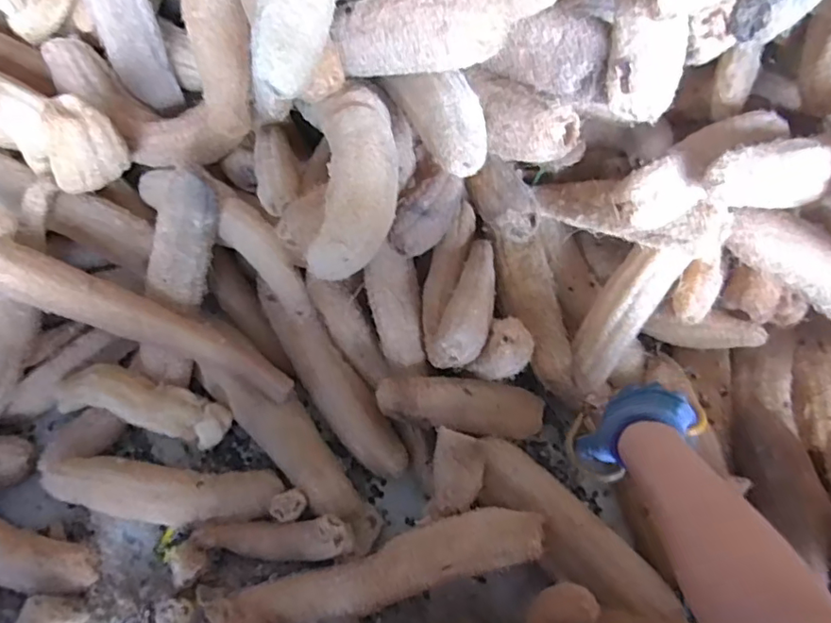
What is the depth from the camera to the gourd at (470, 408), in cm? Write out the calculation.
Opposite edges: (375, 392), (542, 417)
Actual size across the line of sight ≈ 21.9 cm
Size in the image = sqrt((542 - 375)^2 + (417 - 392)^2) = 169 px
Focal length ≈ 560 px
Distance from the camera = focal length * actual size / size in the image = 560 * 21.9 / 169 = 72.6 cm
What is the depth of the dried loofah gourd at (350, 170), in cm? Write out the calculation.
Opposite edges: (346, 83), (354, 274)
Actual size across the line of sight ≈ 21.1 cm
Size in the image = sqrt((354 - 346)^2 + (274 - 83)^2) = 191 px
Distance from the camera = focal length * actual size / size in the image = 560 * 21.1 / 191 = 61.9 cm
